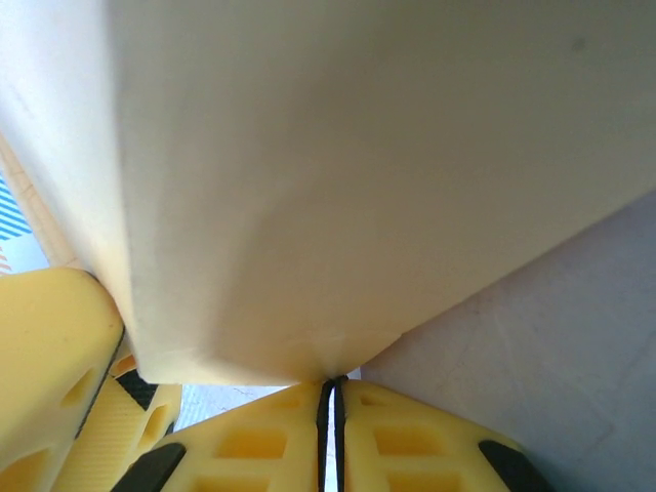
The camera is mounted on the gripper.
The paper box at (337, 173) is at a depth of 4.8 cm.
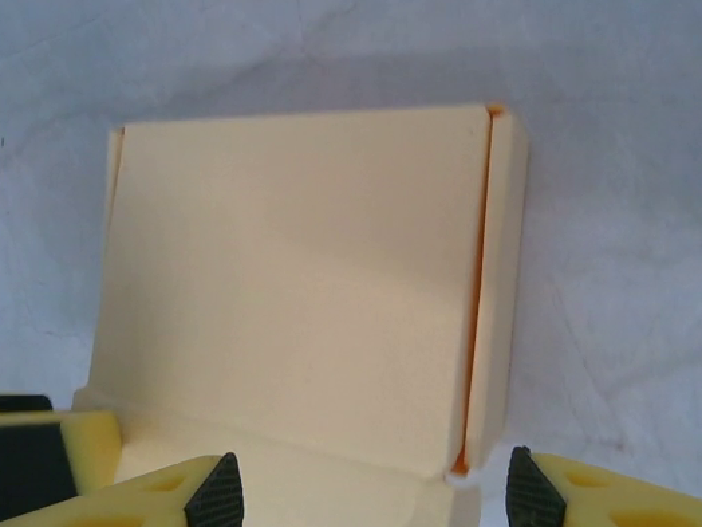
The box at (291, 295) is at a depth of 16.0 cm.
